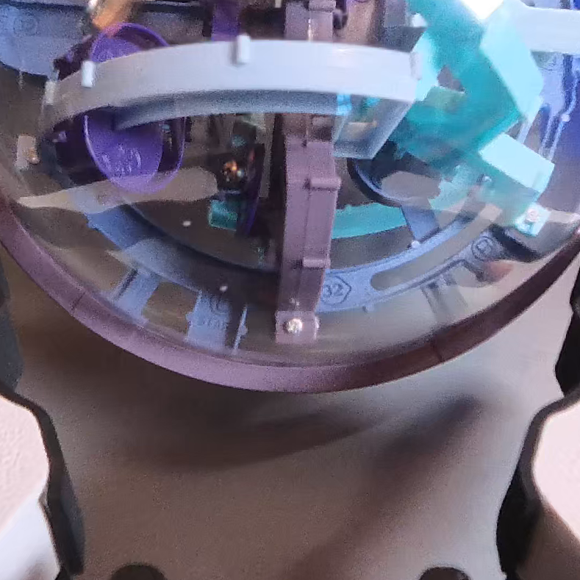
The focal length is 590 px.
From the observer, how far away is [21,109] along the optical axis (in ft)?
0.33

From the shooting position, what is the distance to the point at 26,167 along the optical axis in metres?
0.10

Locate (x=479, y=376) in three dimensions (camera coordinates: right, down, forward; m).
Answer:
(0.056, 0.025, 0.176)

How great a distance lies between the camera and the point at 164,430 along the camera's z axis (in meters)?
0.18

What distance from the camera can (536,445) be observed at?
2.98 inches

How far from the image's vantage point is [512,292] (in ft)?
0.38

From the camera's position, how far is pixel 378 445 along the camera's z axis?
0.17 metres

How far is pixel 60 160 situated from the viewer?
0.10 metres

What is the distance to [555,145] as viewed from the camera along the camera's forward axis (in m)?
0.10

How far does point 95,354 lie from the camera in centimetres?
19.9
